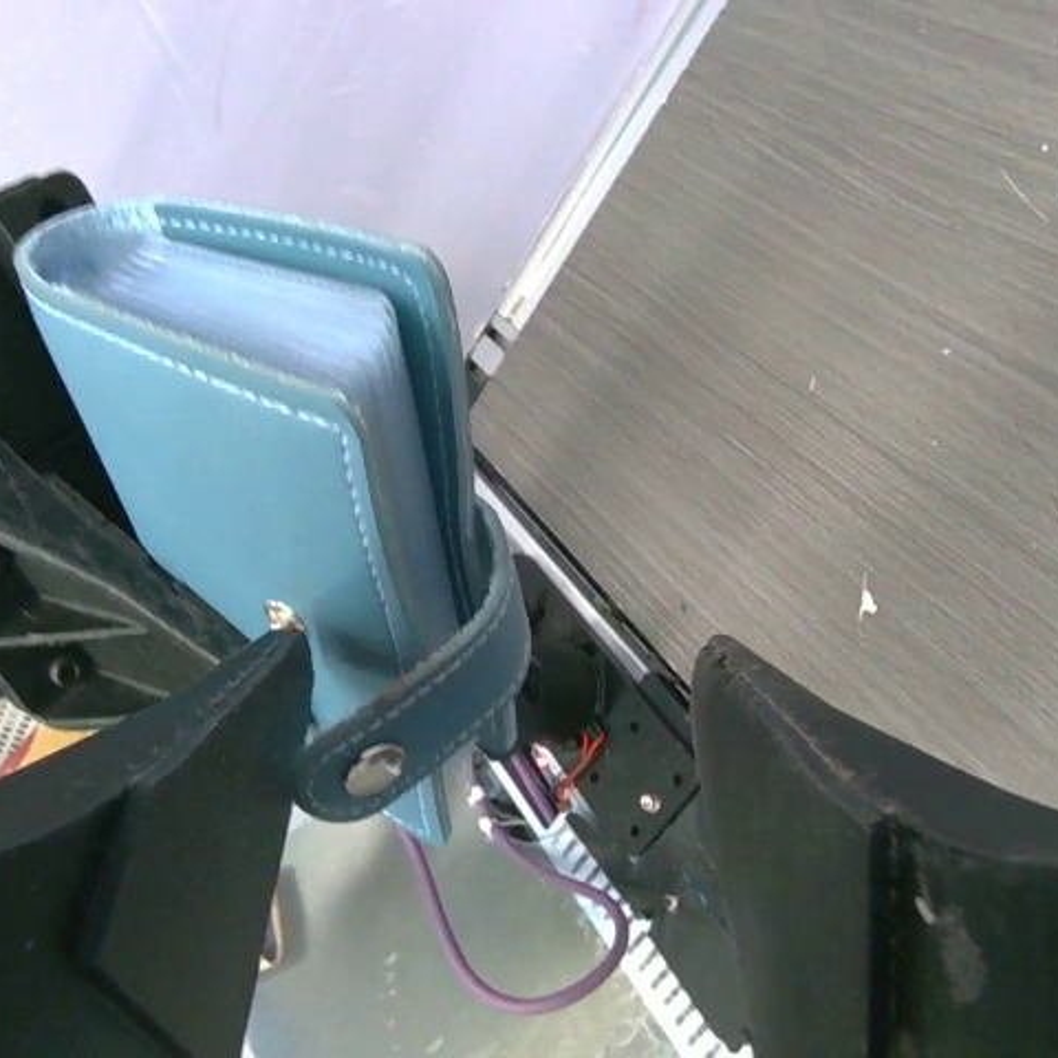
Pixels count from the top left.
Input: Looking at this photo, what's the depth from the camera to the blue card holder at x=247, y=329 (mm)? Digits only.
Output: 129
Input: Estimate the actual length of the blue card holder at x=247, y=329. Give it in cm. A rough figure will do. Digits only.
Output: 10
